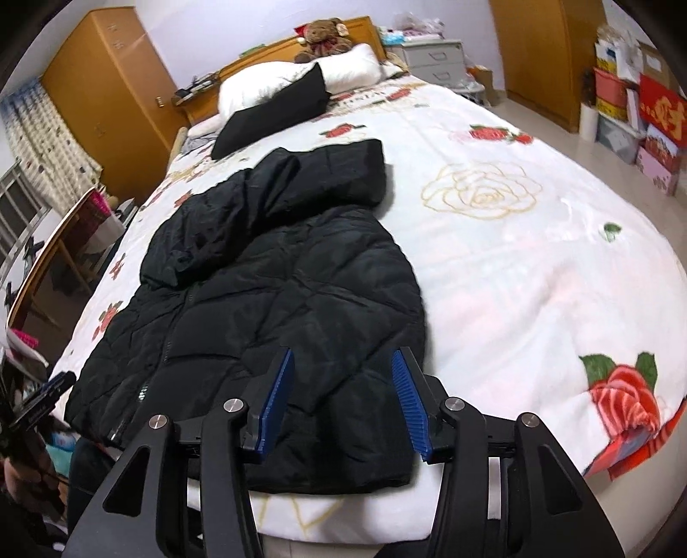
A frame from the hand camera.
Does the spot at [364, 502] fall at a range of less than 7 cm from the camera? No
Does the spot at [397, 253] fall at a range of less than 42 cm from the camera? Yes
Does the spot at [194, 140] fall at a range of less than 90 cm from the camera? No
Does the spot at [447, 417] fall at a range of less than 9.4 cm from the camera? Yes
